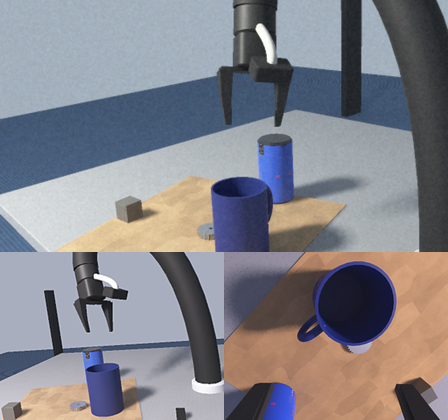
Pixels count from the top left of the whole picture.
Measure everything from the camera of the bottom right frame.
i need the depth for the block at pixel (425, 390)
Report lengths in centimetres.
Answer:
Maybe 31.6 centimetres.
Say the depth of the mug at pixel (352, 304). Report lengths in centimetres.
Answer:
27.4 centimetres, roughly.
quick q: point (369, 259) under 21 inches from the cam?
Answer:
yes
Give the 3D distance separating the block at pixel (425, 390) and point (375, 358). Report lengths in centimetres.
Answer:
~11.2 centimetres
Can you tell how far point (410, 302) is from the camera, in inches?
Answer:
That's 11.5 inches.
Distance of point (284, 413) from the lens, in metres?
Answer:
Somewhere near 0.239 metres.
